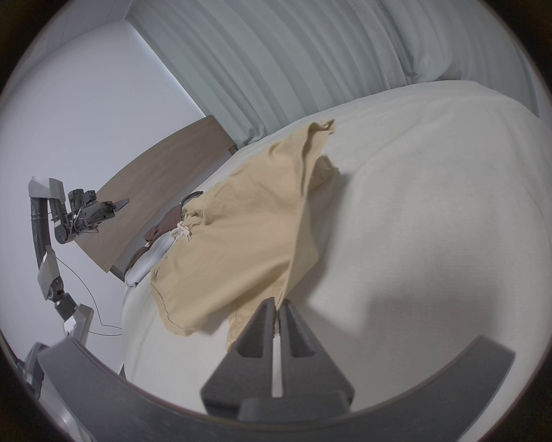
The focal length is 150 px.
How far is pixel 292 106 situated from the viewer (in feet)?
3.059

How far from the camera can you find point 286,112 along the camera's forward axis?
974 millimetres

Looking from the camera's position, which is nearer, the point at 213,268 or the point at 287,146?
the point at 287,146

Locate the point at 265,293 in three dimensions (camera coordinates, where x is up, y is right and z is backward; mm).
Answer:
(-60, -9, -118)

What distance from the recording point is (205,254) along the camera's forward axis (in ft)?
0.729

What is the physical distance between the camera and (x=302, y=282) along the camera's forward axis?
0.381ft

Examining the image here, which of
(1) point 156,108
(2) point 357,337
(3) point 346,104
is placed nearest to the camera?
(2) point 357,337

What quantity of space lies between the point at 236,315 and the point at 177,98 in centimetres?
173.7

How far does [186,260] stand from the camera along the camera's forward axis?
24.9cm

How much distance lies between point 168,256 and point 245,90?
1.274 m

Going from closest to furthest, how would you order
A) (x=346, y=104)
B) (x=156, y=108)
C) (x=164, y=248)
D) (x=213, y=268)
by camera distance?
(x=213, y=268) → (x=164, y=248) → (x=346, y=104) → (x=156, y=108)

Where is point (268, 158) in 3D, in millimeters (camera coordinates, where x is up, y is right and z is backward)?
(75, -8, -169)

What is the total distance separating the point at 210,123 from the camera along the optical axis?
117.0 cm

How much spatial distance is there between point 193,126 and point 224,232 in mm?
1351

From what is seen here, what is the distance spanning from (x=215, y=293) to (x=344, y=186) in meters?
0.187

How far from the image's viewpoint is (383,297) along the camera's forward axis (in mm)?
75

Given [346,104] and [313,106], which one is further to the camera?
[313,106]

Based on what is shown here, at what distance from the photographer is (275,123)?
3.636 ft

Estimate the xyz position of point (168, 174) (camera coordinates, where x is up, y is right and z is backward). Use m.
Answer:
(0.347, -0.791, -0.926)

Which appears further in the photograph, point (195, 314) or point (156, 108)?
point (156, 108)

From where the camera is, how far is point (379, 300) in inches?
2.97

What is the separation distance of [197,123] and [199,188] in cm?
72.3

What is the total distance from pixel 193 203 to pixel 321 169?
12.61 inches
